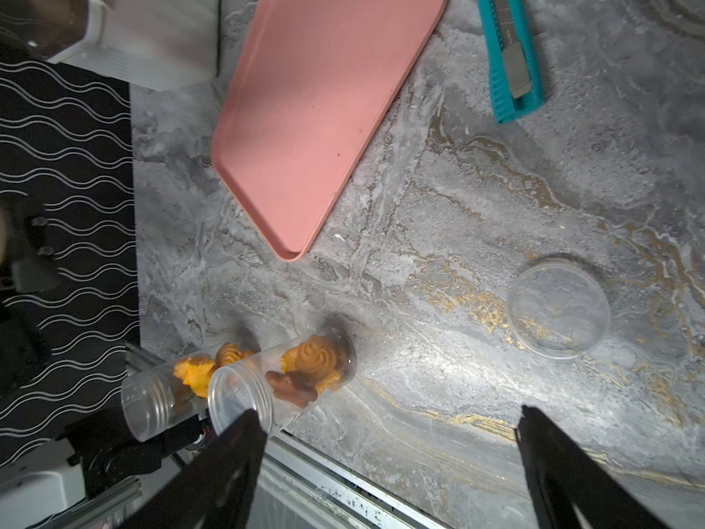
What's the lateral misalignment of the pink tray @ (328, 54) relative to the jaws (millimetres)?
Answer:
70 millimetres to the left
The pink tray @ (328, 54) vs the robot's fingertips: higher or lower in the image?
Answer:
higher
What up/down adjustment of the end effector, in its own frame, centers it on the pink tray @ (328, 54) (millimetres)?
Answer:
128 millimetres up
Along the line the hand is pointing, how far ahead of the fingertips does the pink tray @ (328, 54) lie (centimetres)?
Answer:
30 centimetres
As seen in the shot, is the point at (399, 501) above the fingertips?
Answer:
no
